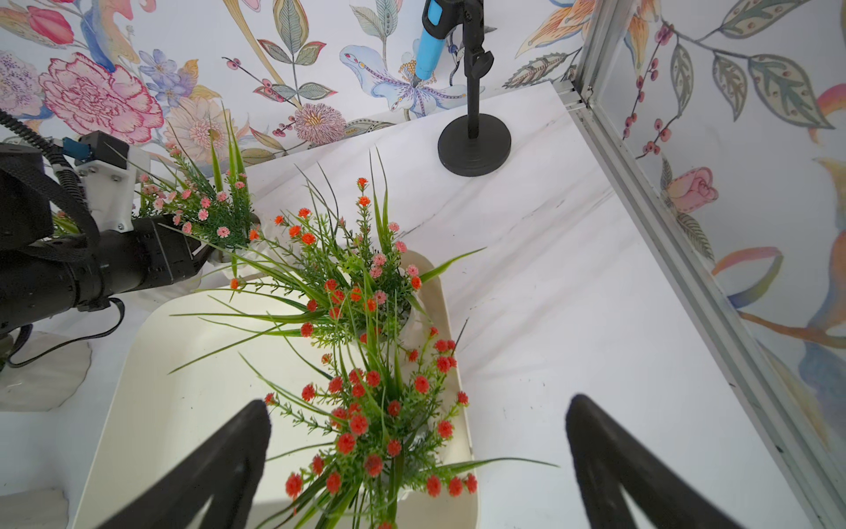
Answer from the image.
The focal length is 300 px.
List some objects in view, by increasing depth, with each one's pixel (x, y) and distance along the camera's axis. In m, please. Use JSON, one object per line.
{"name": "cream plastic tray", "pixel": [156, 418], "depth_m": 0.349}
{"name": "blue handheld tool", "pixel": [430, 48], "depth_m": 0.371}
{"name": "black microphone stand", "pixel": [475, 143], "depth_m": 0.449}

